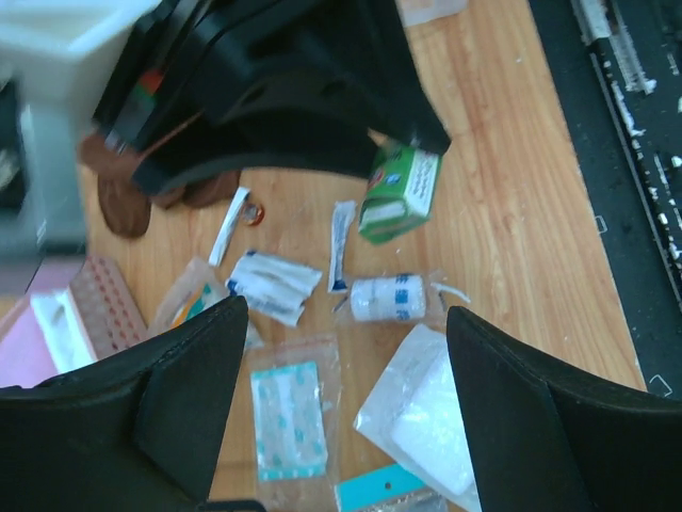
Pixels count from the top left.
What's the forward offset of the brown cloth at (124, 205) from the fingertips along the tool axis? about 26.3 centimeters
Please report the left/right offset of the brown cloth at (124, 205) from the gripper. 26.0 centimeters left
